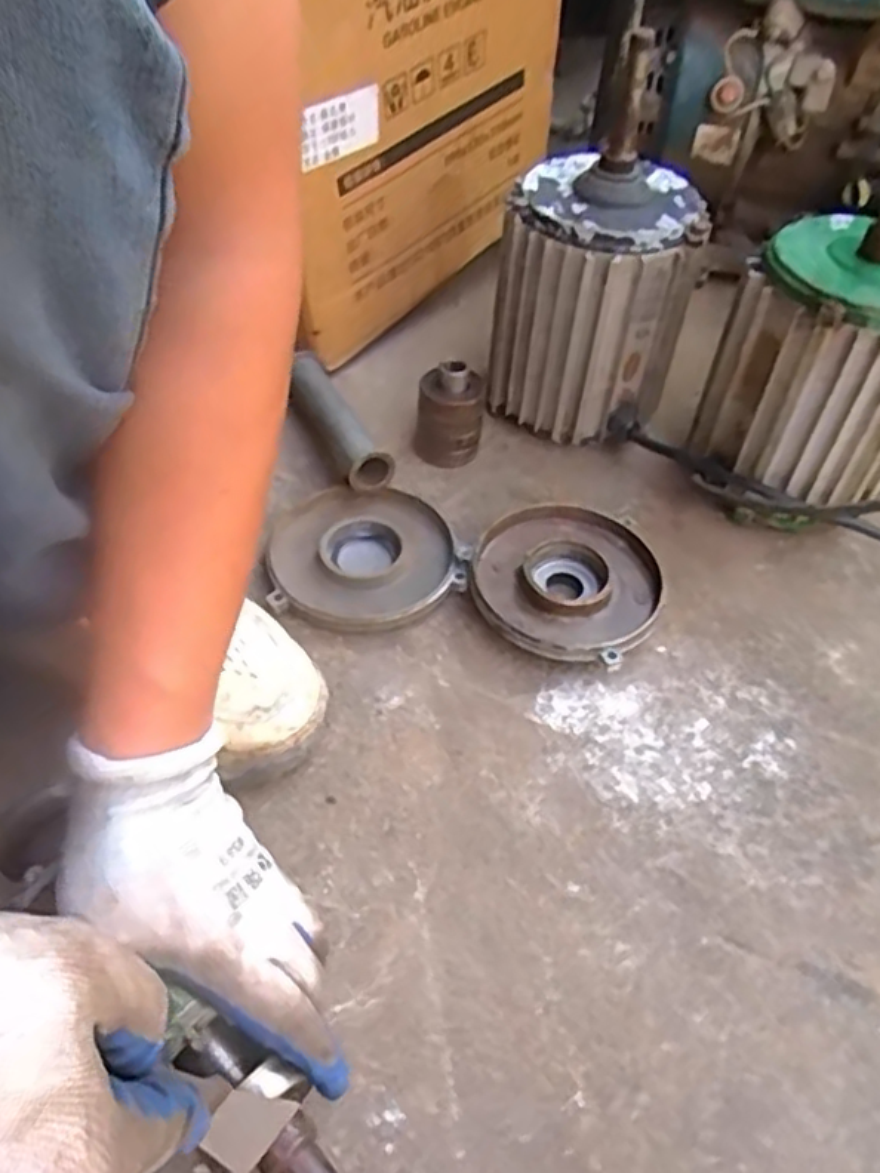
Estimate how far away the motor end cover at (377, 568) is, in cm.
58.9
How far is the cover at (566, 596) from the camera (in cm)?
57.1
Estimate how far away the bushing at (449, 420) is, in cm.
65.5
